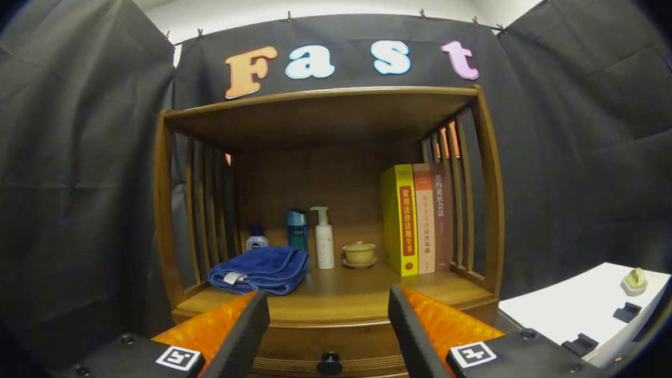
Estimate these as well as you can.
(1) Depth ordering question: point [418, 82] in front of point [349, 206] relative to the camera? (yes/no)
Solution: no
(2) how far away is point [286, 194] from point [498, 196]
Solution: Somewhere around 58.7cm.
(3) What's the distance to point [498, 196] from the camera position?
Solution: 35.3cm or so.
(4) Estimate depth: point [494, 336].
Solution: The camera is 6.4cm from point [494, 336].
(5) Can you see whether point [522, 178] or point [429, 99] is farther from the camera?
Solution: It's point [522, 178].
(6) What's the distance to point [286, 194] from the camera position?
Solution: That's 77.2cm.
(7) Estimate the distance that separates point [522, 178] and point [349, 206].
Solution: Roughly 83.8cm in a straight line.
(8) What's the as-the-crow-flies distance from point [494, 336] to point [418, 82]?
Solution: Straight line: 118.7cm.
